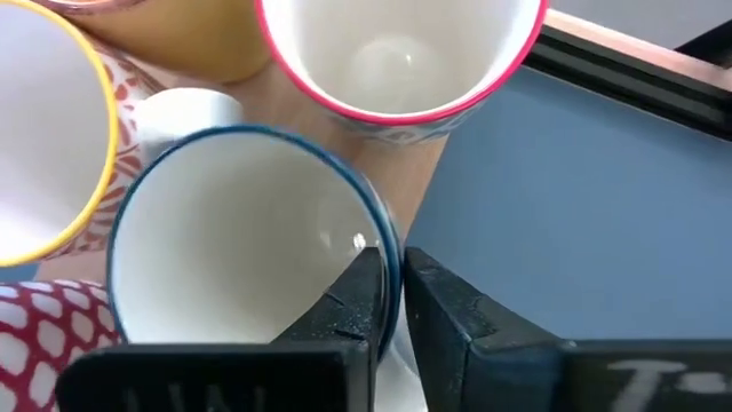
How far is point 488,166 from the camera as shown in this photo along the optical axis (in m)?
0.254

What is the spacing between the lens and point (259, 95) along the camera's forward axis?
0.718 feet

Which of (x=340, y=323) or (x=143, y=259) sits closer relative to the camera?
(x=340, y=323)

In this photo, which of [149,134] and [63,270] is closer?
[149,134]

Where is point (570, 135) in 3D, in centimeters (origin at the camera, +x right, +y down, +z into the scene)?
(13.8, -4.8, 24.9)

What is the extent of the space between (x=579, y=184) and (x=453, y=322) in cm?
22.3

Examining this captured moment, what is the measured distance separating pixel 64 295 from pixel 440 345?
197 mm

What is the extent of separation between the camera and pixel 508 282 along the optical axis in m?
0.249

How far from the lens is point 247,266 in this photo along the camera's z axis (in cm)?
14.1

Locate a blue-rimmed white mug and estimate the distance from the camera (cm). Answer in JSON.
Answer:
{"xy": [229, 252], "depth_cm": 13.7}

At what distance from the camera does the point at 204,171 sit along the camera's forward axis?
0.118m

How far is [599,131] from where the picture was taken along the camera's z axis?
247 mm

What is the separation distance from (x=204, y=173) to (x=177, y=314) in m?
0.046

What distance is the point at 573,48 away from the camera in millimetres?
241

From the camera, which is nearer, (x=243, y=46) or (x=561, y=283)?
(x=243, y=46)

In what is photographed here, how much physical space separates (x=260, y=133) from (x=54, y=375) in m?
0.143

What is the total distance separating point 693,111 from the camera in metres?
0.231

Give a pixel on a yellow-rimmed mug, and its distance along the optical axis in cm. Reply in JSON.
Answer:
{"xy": [47, 149], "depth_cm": 14.9}

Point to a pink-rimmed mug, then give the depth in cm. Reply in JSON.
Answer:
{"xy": [399, 57], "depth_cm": 19.3}

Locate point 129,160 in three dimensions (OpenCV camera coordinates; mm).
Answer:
(-75, -15, 117)
